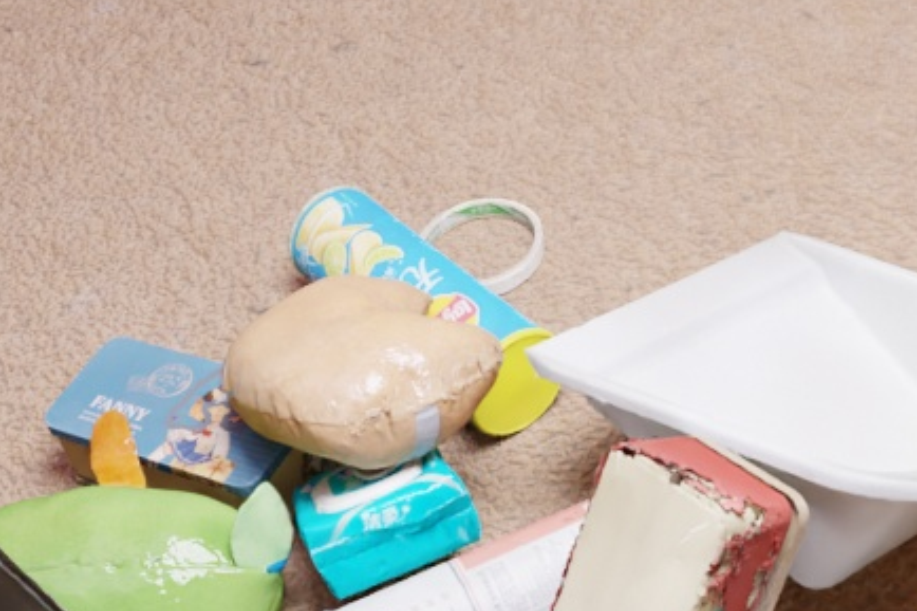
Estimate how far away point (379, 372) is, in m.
1.077
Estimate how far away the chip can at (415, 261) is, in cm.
121.9
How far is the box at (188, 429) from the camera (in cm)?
119.9
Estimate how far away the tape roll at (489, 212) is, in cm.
128.3
